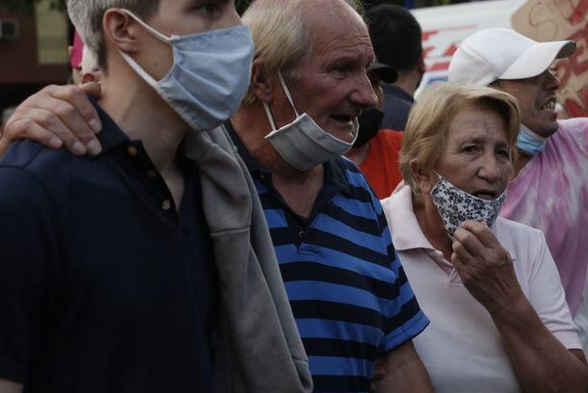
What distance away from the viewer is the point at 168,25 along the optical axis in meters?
2.22

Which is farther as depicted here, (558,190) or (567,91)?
(567,91)

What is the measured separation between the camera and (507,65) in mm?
4173

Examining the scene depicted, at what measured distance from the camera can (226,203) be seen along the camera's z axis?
2406 millimetres

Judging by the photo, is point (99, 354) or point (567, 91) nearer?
point (99, 354)

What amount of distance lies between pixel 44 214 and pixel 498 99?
1.77 metres

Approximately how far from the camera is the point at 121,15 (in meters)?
2.21

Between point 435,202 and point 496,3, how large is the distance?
640 centimetres

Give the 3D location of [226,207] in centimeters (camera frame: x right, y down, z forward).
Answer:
(-13, 2, 240)

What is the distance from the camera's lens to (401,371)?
3.02m

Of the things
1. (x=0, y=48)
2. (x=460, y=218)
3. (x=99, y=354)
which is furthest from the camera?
(x=0, y=48)

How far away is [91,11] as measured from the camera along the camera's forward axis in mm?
2244

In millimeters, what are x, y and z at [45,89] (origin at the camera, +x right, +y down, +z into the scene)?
(-476, -205, 2326)

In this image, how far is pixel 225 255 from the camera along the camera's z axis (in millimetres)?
2377

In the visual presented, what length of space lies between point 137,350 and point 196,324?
5.9 inches

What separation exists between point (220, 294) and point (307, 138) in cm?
60

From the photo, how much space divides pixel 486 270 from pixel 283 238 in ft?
2.22

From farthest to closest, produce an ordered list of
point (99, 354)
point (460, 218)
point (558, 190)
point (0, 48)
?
point (0, 48), point (558, 190), point (460, 218), point (99, 354)

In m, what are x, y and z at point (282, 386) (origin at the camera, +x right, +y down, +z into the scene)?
(-0.02, 0.38, 2.44)

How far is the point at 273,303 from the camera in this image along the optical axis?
2.44 metres

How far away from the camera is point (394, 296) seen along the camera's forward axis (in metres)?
2.95

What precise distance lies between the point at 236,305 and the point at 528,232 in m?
1.43

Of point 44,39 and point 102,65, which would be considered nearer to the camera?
point 102,65
